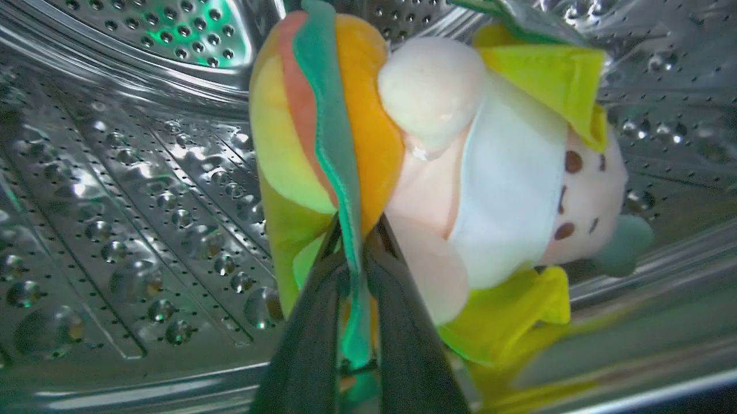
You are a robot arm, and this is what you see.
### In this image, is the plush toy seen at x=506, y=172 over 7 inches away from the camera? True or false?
false

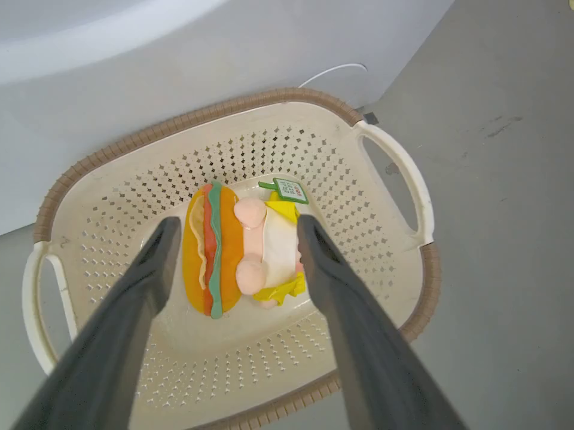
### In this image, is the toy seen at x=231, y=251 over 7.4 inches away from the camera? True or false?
true

